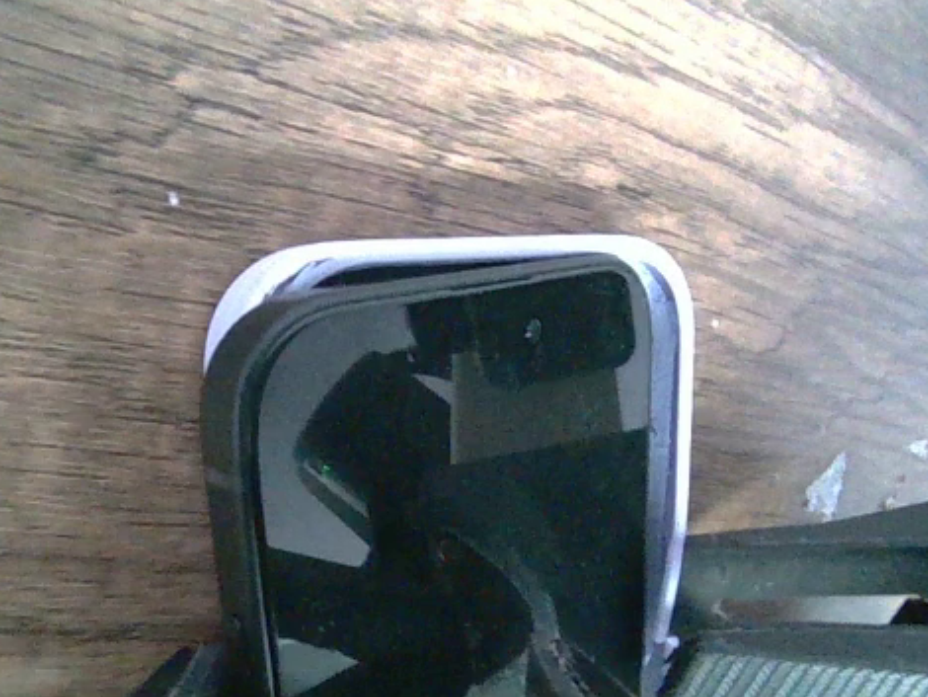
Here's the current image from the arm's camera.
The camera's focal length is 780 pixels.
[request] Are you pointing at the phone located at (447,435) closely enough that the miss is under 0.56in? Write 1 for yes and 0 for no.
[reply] 0
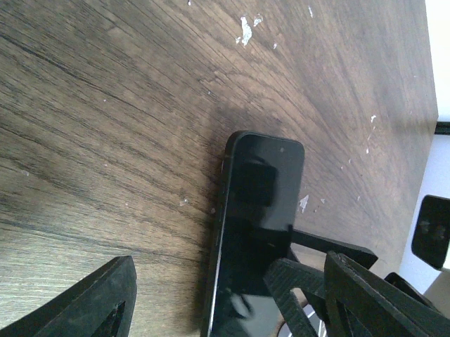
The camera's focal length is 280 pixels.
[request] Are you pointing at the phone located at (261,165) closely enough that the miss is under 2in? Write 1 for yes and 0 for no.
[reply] 1
